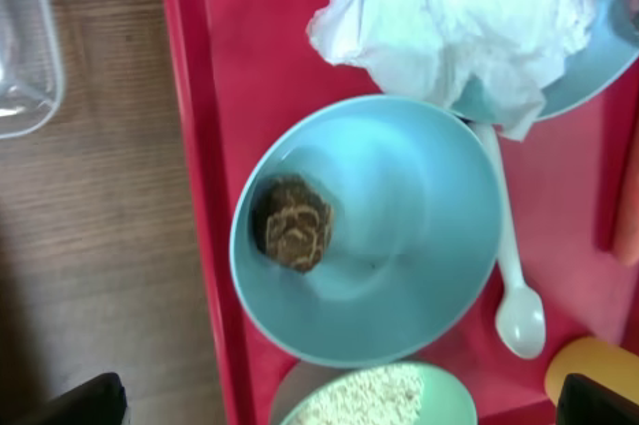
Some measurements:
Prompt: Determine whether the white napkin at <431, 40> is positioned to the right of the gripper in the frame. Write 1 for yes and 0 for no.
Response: 1

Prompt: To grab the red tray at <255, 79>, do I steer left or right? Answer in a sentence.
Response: To grasp the red tray at <255, 79>, the jaws have to slide left.

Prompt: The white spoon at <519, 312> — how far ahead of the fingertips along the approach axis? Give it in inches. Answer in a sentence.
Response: Looking down the gripper's axis, the fingertips are behind the white spoon at <519, 312> by 6.2 in.

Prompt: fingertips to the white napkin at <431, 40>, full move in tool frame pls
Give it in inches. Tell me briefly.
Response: You'd move 1.4 in right, 2.6 in up and 5.0 in forward.

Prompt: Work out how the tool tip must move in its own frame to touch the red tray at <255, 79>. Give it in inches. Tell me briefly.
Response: It's 1.5 in left, 2.0 in up and 5.3 in forward.

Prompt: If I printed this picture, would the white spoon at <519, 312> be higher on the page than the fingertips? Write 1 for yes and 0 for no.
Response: 1.

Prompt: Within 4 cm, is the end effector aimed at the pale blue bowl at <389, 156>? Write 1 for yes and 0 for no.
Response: 1

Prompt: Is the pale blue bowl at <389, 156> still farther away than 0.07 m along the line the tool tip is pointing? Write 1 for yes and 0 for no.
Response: 1

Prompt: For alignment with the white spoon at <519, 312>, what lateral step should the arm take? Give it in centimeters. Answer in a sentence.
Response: The lateral move that lines the hand up with the white spoon at <519, 312> is 10.9 cm right.

